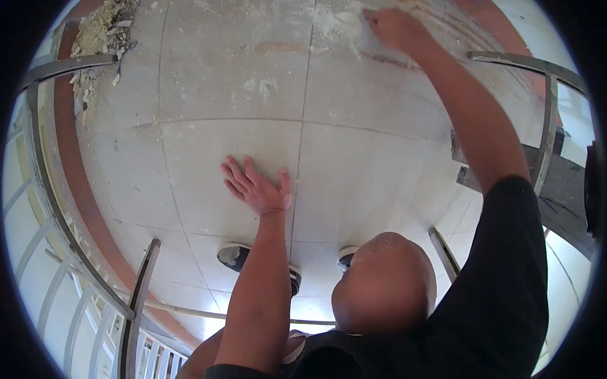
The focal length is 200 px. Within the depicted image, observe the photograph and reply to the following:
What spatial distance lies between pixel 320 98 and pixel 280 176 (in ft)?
0.546

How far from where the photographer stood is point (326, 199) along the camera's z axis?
437 millimetres

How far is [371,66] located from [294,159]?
0.241 m

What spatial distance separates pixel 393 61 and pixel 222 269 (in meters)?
0.694

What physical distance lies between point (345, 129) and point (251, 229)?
31.3 centimetres

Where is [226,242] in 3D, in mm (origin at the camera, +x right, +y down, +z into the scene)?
(-207, 143, 483)

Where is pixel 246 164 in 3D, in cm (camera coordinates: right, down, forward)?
(-11.0, -4.8, 36.2)

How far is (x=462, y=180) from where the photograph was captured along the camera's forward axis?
1.113 feet

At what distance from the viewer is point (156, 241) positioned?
1.494 ft

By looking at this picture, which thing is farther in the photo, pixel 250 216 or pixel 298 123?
pixel 250 216

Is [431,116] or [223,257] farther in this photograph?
[223,257]

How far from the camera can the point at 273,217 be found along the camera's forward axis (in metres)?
0.401

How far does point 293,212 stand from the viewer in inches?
17.61

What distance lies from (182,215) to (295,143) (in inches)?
13.52

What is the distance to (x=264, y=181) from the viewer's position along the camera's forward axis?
0.364 meters

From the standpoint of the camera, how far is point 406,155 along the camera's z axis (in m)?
0.401

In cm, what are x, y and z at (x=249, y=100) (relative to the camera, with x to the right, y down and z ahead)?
(-9.8, -16.0, 31.7)

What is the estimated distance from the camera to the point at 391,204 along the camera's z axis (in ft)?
1.520

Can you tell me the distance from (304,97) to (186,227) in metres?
0.435

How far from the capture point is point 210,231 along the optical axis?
1.517 ft
